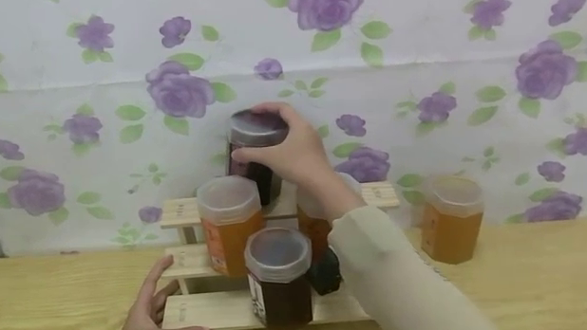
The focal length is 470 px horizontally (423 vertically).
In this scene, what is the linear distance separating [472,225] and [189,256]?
0.36 m

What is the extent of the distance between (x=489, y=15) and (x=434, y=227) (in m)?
0.30

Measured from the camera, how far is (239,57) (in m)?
0.56

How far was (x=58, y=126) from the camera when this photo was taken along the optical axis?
22.67 inches

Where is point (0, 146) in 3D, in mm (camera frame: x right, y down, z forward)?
(-381, -26, 579)

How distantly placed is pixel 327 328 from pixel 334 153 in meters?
0.25

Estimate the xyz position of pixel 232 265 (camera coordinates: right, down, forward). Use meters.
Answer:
(-0.077, 0.140, 0.581)

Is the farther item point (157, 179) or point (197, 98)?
point (157, 179)

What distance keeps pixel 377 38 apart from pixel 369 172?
21.1cm

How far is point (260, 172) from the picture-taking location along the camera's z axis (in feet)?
1.77

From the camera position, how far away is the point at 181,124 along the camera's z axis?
0.60 metres

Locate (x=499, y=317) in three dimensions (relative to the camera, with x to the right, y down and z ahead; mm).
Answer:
(248, 205, 591)

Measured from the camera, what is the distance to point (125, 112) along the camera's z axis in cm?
57.7

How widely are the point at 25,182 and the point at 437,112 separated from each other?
1.859 ft

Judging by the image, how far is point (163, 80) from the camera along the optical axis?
565 millimetres

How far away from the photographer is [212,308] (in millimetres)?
555

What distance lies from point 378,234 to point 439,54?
0.30 m

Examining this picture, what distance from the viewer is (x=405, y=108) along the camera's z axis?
618mm

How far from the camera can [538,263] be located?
667 millimetres
